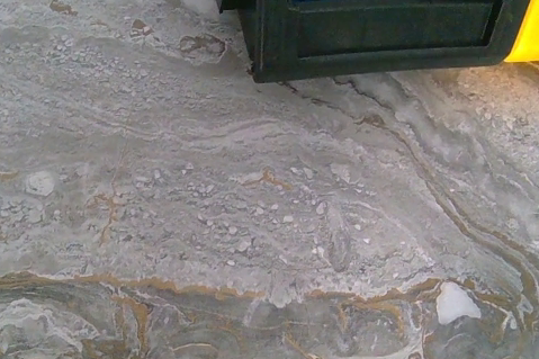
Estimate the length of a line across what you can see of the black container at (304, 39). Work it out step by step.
Physical span ≈ 12.2 cm
Opposite edges: (240, 17), (522, 17)
Apparent span = 522 - 240 = 282 px
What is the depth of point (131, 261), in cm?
16.9
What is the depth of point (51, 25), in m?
0.19
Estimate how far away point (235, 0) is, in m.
0.20
